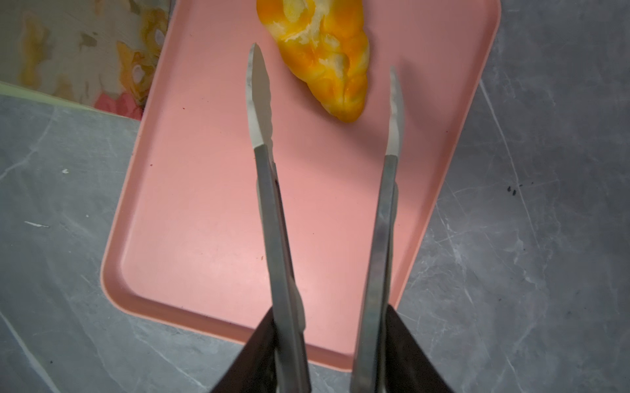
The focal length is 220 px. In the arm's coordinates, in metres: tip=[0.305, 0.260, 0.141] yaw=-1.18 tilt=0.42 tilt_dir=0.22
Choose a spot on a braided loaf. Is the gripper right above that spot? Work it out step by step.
Braided loaf: at (324, 61)
Going straight down, the gripper lands at: (317, 237)
Error right in the image: about 0.005 m
Error up in the image: about 0.140 m
Image right, in the arm's axes = (cos(yaw), sin(yaw)) = (cos(-1.18), sin(-1.18)) = (0.381, -0.925)
Image up, in the arm's axes = (-sin(yaw), cos(yaw)) = (0.925, 0.381)
Move = error right * image right + error up * image up = 0.005 * (0.381, -0.925) + 0.140 * (0.925, 0.381) = (0.131, 0.049) m
Goal = tip + move = (0.305, 0.260) + (0.131, 0.049) = (0.436, 0.309) m
Length of the move = sqrt(0.131^2 + 0.049^2) = 0.140 m
Lined up (within 0.02 m)? 0.140 >= 0.02, so no
